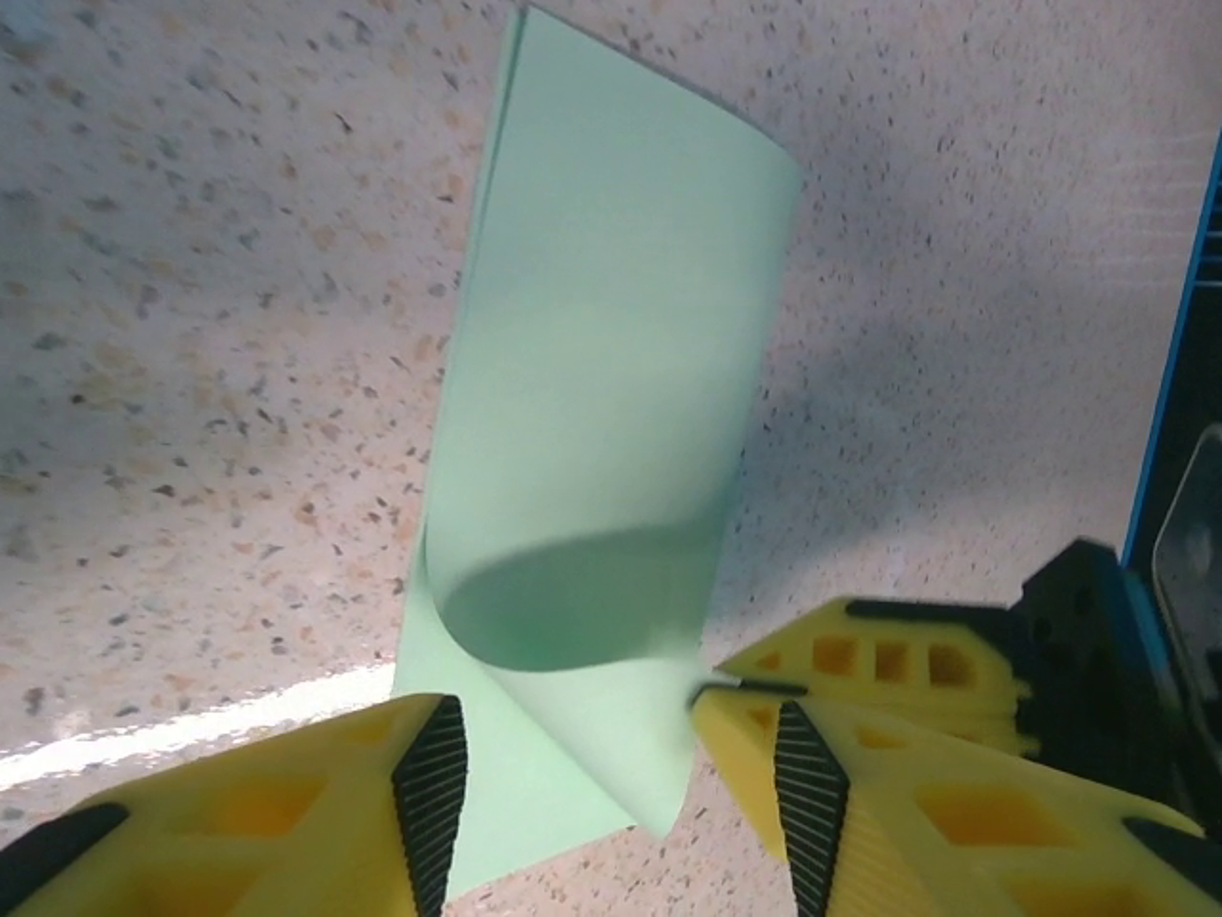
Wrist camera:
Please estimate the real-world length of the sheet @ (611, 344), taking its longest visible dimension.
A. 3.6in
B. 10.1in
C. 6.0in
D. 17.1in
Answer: C.
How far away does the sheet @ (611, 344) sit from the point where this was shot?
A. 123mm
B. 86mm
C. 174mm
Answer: C.
